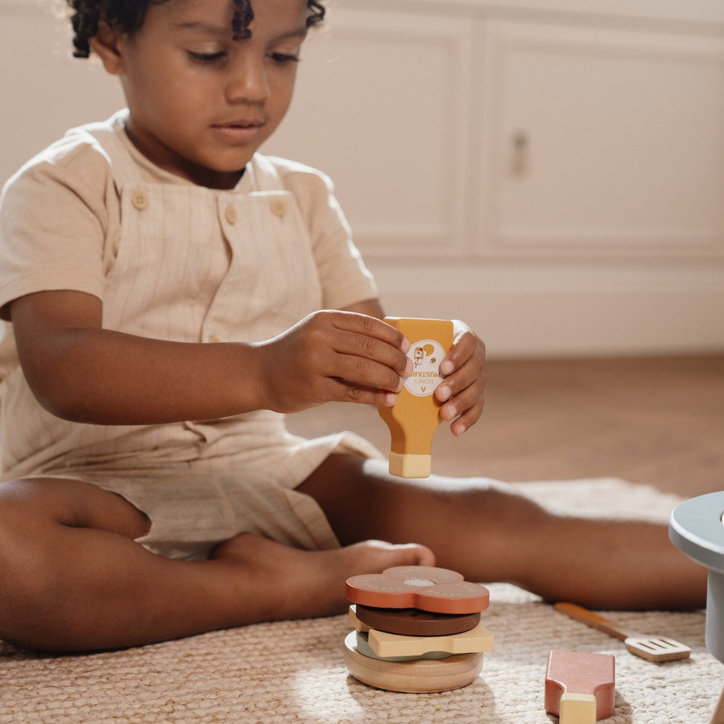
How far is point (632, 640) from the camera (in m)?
1.06
